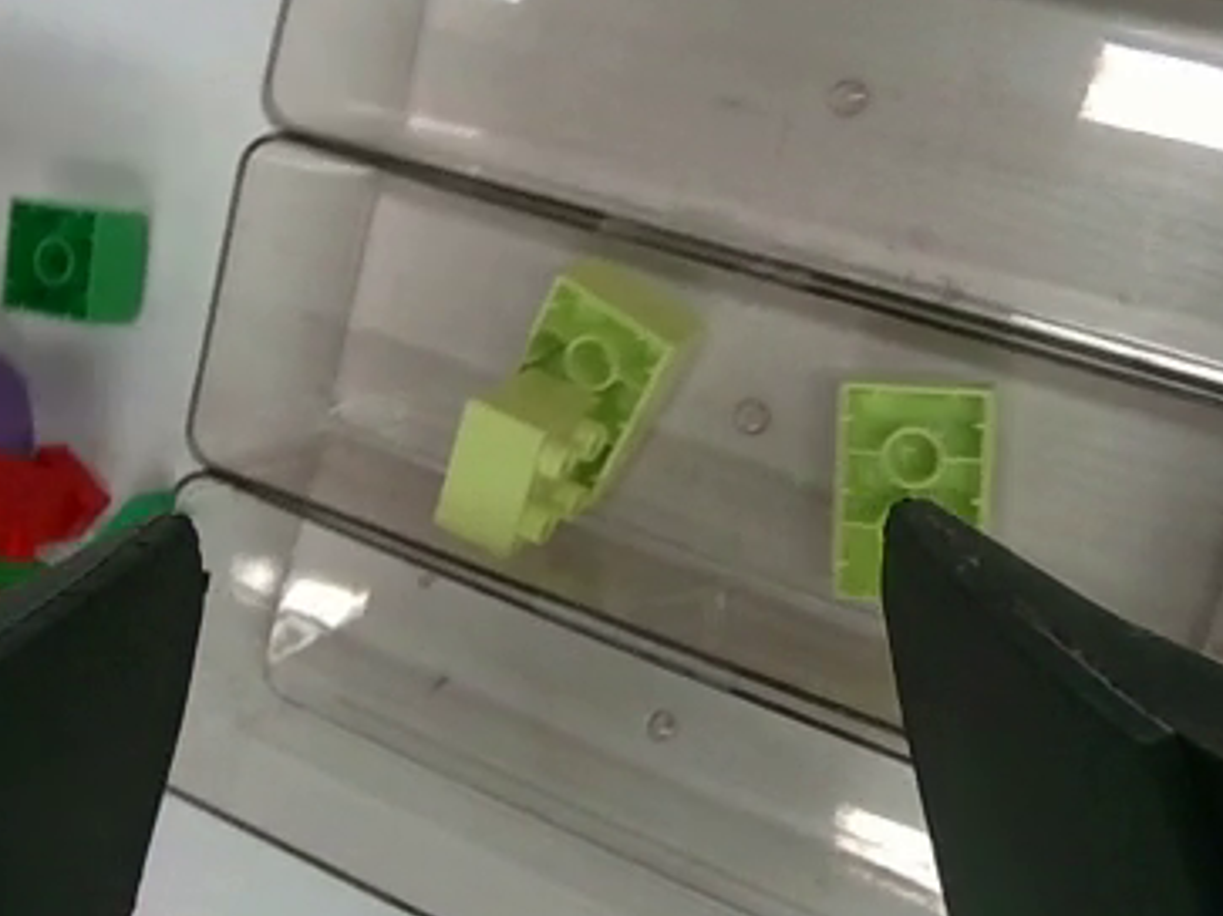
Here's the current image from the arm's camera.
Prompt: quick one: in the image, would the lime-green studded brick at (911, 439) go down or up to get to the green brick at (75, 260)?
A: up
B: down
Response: A

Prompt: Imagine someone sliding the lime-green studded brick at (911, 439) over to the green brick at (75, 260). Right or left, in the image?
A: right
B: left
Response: B

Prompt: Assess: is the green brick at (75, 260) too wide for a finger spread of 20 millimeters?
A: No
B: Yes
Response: B

